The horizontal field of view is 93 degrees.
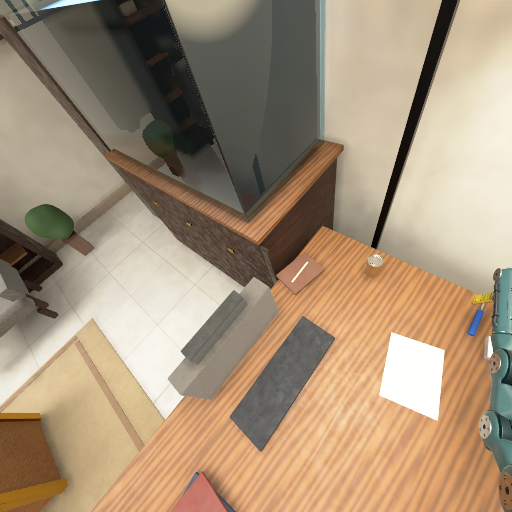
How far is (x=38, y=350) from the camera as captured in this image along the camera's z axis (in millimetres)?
2409

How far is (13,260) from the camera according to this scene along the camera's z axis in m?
2.637

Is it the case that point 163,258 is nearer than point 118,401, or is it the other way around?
point 118,401

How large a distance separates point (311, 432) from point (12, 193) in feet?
11.932

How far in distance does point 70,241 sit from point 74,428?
1.900m

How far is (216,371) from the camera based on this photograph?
101.2 centimetres

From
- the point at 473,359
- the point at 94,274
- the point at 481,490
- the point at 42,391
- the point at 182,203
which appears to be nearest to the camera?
the point at 481,490

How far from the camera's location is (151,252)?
2.790 m

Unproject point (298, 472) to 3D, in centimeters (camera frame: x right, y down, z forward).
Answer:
(15.9, 81.0, 91.0)

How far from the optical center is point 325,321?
1.184 metres

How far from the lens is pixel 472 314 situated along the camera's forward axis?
1.061m

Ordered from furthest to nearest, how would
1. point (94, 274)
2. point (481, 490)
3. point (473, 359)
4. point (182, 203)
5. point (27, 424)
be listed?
point (94, 274) → point (27, 424) → point (182, 203) → point (473, 359) → point (481, 490)

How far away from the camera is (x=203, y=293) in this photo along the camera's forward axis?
7.677 feet

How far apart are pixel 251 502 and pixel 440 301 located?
44.58 inches

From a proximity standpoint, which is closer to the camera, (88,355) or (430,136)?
(430,136)

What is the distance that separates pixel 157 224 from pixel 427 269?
2796 millimetres

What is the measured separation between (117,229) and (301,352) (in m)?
2.960

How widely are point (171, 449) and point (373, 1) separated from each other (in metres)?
1.883

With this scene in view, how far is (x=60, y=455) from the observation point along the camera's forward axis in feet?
6.023

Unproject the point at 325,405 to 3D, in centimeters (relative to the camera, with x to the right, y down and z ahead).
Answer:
(28.6, 61.6, 100.3)

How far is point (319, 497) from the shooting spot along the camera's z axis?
33.95 inches

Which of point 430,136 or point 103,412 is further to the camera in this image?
point 103,412

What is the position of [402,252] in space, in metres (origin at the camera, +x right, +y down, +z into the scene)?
(0.997, -0.024, 1.656)
